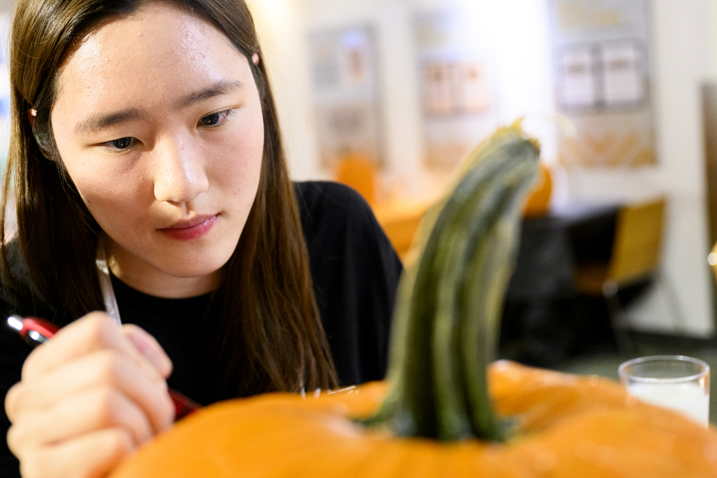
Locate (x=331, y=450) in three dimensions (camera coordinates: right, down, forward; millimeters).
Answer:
(-11, 88, 341)

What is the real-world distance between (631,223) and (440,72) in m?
1.87

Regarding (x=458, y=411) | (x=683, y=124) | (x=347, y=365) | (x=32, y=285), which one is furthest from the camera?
(x=683, y=124)

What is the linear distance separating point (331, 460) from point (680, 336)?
4911 mm

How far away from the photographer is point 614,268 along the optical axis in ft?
14.4

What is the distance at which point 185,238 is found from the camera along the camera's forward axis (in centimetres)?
77

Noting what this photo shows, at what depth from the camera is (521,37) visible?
519 cm

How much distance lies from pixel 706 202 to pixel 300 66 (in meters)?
3.24

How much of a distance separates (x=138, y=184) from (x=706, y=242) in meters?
4.44

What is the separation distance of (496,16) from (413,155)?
1171mm

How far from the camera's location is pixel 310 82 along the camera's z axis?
6425mm

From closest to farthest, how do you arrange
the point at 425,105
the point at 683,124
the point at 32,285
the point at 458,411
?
the point at 458,411 → the point at 32,285 → the point at 683,124 → the point at 425,105

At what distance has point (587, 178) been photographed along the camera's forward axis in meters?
5.07

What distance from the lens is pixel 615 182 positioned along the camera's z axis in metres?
4.94

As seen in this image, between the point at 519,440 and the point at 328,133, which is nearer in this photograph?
the point at 519,440

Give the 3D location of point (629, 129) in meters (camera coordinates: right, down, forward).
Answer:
(1.58, -0.64, 4.80)

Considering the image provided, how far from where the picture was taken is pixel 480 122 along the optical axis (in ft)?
18.1

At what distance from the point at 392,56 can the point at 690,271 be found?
2.51 meters

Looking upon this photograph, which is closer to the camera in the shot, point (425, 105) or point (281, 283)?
point (281, 283)

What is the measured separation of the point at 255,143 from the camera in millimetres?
818

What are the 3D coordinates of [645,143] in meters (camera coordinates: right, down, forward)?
(1.66, -0.55, 4.76)

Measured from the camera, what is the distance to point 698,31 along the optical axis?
14.5ft

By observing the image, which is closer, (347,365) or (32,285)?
(32,285)
